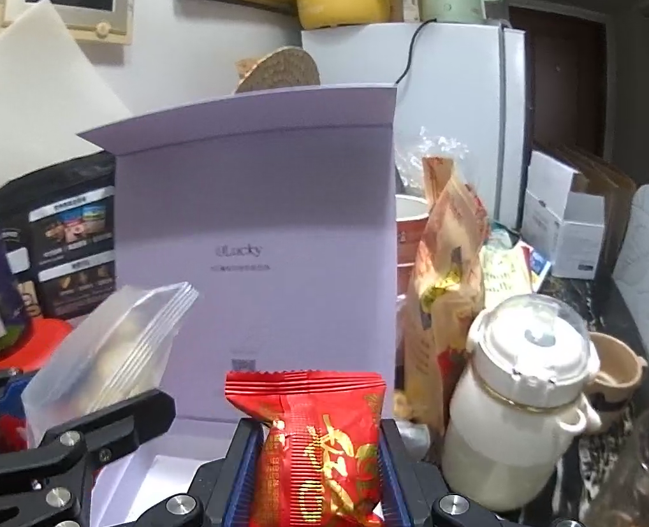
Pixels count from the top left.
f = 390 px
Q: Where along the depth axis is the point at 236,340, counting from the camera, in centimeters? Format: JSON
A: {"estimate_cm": 27.8}
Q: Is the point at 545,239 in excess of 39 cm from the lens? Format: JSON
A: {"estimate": true}
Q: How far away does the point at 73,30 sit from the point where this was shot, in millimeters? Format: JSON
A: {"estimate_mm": 374}
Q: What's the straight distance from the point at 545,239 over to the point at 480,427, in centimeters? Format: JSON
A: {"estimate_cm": 52.8}
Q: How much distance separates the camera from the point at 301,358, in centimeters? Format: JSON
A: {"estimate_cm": 27.3}
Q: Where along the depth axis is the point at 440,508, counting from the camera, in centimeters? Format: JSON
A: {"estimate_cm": 6.5}
